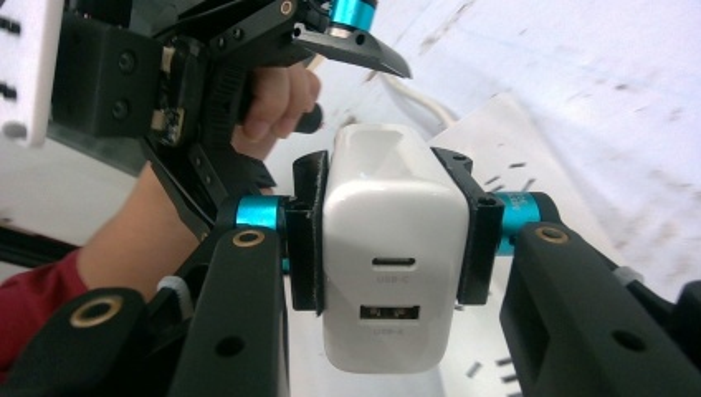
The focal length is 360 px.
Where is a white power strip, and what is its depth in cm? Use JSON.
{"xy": [30, 20], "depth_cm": 11.9}
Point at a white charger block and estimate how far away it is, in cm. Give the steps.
Location: (395, 204)
Edge pixels: (324, 248), (463, 248)
Size in pixels = 463 - 324 = 139 px
Real size ≈ 3.2 cm
Depth = focal length × real size / size in pixels = 360 × 3.2 / 139 = 8.3 cm
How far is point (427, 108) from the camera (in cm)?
29.0
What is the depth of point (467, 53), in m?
0.295
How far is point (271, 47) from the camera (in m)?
0.153
